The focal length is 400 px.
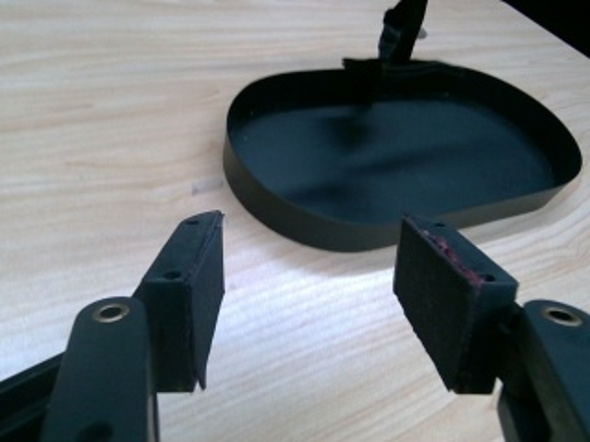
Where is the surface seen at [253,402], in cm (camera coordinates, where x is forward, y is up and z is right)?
(18.5, -8.5, -2.0)

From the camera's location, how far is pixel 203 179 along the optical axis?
0.264 meters

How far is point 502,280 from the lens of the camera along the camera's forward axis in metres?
0.071

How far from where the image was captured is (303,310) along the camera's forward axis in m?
0.221

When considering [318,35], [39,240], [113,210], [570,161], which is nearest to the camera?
[39,240]

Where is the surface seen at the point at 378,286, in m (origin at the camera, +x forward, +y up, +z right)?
(0.243, -0.039, 0.050)

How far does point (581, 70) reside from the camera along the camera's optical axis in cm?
52.3

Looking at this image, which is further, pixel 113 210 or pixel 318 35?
pixel 318 35

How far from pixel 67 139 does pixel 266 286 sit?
0.167 metres

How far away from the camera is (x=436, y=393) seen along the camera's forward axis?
0.209 metres

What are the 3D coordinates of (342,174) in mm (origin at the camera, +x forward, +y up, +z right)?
(293, 34, 34)

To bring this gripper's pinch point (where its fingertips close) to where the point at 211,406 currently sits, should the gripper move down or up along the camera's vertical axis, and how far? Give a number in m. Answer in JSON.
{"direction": "down", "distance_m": 0.077}

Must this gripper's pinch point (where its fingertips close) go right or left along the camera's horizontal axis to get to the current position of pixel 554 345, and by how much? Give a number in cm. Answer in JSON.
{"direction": "right", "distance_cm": 3.4}

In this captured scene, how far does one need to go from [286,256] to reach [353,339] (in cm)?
6.1

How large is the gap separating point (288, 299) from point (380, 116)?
0.200 metres

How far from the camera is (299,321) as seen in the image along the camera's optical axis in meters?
0.216

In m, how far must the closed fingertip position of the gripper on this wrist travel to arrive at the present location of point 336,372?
0.114

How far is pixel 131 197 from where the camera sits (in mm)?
241

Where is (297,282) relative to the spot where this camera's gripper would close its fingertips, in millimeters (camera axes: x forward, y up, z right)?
(118, -28, -2)

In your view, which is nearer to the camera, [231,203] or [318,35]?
[231,203]

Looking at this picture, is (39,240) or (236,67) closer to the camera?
(39,240)

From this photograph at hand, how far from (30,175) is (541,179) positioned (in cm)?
38.6

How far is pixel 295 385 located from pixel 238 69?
0.901ft

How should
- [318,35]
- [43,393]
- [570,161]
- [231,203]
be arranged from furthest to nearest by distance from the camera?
[318,35], [570,161], [231,203], [43,393]

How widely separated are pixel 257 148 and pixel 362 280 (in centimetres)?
12.2

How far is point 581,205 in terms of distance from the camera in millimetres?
341

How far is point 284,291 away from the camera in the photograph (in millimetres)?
225
